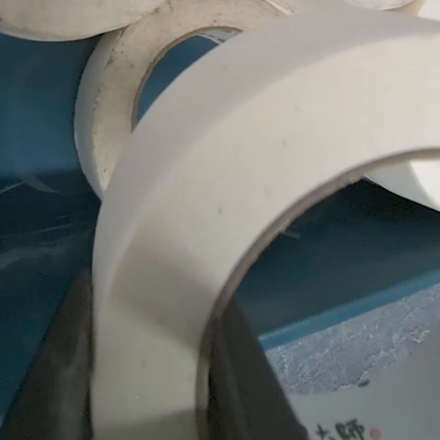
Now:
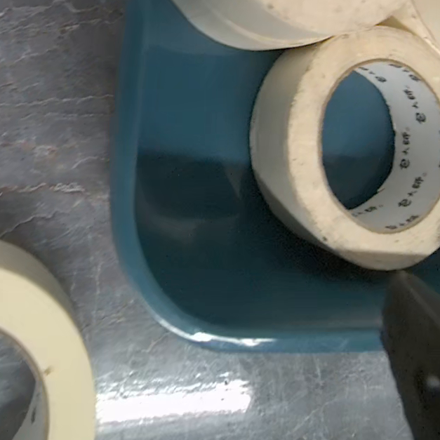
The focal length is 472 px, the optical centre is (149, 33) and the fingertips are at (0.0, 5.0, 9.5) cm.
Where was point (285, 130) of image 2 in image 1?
[91, 137]
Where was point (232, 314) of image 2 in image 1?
out of view
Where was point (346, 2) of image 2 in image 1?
out of view
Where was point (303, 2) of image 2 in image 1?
[46, 3]
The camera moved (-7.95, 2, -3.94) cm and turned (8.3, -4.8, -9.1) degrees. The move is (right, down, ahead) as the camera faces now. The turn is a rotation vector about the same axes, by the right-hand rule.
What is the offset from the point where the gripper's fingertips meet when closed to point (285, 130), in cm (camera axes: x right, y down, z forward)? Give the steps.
Match in image 1: (91, 137)
Lens distortion: small
With the camera's turn undone = (91, 137) rotated by (-8.3, 4.8, 9.1) degrees = (107, 202)
Shift in x = 107 - 285 = -178 px
Pixels from centre = 107 - 149 = -42 px
Depth = (focal length * move right - pixels from centre * move ahead) / shift = (472 * (-7.95) - (-42) * (-3.94)) / (-178) = (-3752.4 - 165.48) / (-178) = -3917.88 / (-178) = 22.0 cm
Right of the camera ≈ 6.4 cm
Down from the camera ≈ 4.2 cm
From the fingertips = (right, down, depth) - fingertips = (6.4, 4.2, 22.0) - (0.0, 5.0, 9.5) = (6.4, -0.8, 12.5) cm
Is that point where the fingertips would close? no
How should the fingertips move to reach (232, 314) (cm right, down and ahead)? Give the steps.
Match in image 1: out of view, so can't triangulate
Depth by eye ≈ 17.6 cm
Right of the camera ≈ 3.1 cm
Down from the camera ≈ 9.8 cm
From the fingertips = (right, down, depth) - fingertips = (3.1, 9.8, 17.6) - (0.0, 5.0, 9.5) = (3.1, 4.8, 8.1) cm
Is that point where the fingertips would close? no
